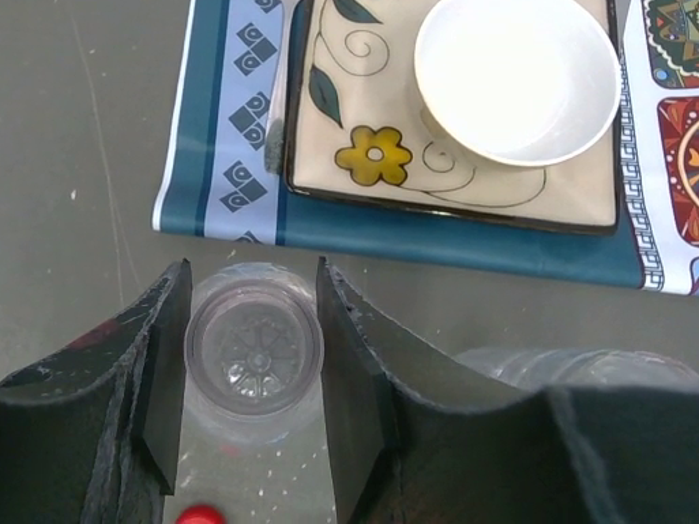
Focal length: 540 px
(1) With x increasing rightward, is the step dx from the white bowl at (518, 67) to the image centre positive?
Solution: no
(2) Splitting the image down the middle, would the right piece hold more or less of the white bowl at (518, 67) than the left piece?
Solution: more
